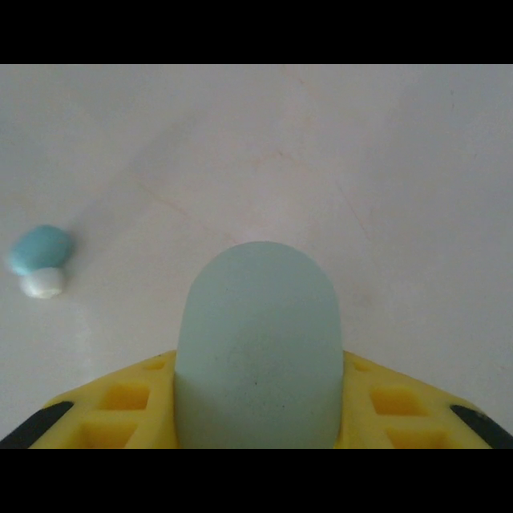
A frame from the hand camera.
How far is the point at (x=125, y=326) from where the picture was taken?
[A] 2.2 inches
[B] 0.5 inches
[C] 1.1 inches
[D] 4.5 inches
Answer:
[D]
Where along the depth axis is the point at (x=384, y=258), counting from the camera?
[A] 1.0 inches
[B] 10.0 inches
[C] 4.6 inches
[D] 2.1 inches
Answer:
[C]
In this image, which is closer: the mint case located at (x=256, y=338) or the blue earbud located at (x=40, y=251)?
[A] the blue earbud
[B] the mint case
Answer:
[B]
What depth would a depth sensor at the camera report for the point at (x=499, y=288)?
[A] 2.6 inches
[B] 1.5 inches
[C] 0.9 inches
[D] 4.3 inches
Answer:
[D]
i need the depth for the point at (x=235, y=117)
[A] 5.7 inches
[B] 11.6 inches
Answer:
[A]
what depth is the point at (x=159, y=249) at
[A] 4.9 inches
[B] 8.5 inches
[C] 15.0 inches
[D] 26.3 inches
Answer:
[A]
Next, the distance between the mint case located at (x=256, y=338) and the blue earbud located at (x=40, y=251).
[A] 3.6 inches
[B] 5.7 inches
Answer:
[A]
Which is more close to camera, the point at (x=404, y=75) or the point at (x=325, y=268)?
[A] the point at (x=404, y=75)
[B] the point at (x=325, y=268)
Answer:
[B]
